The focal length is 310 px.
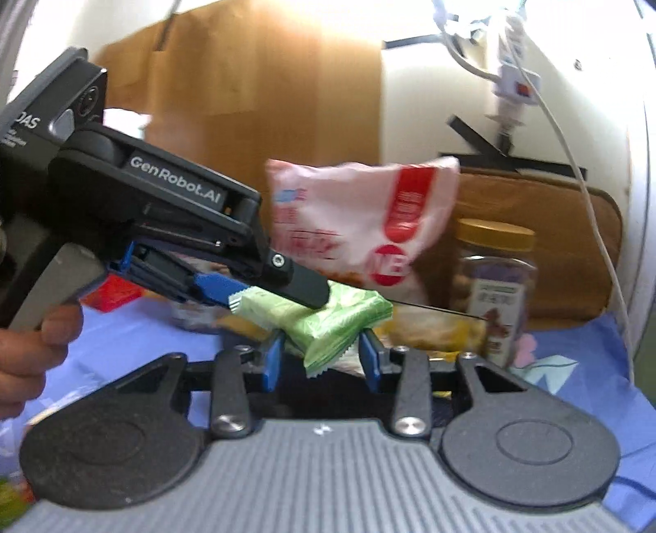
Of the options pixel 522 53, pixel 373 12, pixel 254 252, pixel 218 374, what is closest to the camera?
pixel 218 374

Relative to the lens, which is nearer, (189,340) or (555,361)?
(555,361)

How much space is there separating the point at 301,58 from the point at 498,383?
0.415 m

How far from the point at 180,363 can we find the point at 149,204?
0.052m

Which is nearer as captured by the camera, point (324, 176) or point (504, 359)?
point (504, 359)

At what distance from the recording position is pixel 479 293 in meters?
0.241

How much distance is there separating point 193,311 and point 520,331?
14.39 inches

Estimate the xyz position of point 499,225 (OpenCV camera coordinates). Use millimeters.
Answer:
(177, -37, 267)

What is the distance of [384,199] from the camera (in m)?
0.296

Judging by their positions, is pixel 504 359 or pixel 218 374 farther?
pixel 504 359

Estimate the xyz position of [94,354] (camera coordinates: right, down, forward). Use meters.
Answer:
(-0.266, 0.106, 0.263)

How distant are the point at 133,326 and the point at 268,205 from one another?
0.252 m

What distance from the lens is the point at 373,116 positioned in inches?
13.25

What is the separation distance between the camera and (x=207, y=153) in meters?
0.406

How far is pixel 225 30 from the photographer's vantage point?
1.148ft

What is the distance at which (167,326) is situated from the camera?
1.200 feet

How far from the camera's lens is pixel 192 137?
407mm

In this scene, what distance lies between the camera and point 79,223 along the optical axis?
93 millimetres

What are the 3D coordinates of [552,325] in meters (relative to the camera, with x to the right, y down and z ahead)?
(0.304, 0.084, 0.310)

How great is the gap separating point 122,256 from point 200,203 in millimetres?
54

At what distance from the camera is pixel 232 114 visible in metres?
0.381

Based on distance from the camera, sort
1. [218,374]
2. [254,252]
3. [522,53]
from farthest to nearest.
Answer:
[522,53], [254,252], [218,374]

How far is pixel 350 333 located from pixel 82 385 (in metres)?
0.272
